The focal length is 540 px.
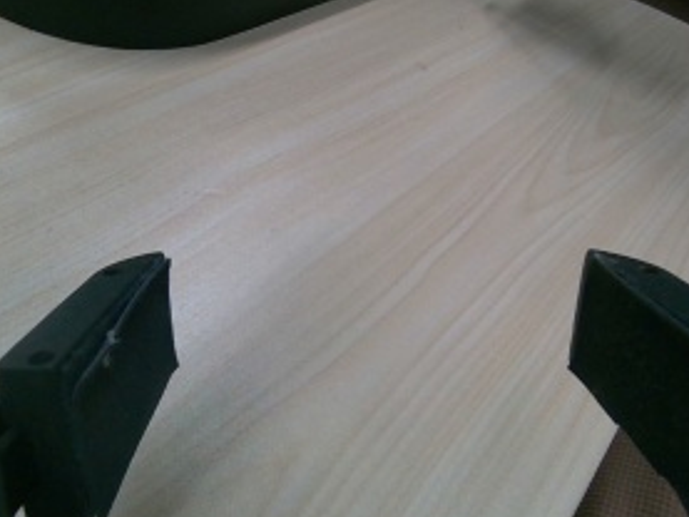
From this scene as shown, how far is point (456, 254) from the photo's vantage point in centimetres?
19.9

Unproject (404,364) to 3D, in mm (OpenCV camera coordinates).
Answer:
(18, 33, 168)

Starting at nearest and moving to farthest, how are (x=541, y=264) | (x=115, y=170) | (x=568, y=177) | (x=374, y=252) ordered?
1. (x=115, y=170)
2. (x=374, y=252)
3. (x=541, y=264)
4. (x=568, y=177)

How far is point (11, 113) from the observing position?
16.2 centimetres

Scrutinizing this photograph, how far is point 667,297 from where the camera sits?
0.257 ft

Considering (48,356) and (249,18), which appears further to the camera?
(249,18)

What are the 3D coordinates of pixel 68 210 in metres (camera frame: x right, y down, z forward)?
(-0.080, -0.014, 0.153)

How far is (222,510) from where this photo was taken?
0.13 metres

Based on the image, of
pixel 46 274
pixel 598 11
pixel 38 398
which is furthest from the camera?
pixel 598 11

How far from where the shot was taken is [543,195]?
0.23 m

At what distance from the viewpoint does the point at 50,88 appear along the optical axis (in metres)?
0.17

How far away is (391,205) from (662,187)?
0.504ft

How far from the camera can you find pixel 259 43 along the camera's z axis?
0.22 m

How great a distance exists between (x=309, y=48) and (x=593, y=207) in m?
0.14

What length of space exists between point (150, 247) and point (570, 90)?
0.759 ft

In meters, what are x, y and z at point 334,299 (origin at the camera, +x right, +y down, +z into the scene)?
(-0.003, 0.013, 0.171)

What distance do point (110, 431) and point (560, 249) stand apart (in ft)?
0.62

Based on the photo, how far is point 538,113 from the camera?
0.862ft

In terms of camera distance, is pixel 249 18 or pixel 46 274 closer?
pixel 46 274

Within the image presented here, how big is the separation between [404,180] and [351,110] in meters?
0.04

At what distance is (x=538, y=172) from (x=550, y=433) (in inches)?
4.53

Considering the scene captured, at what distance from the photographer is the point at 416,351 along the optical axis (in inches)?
6.78

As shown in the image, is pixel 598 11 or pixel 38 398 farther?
pixel 598 11
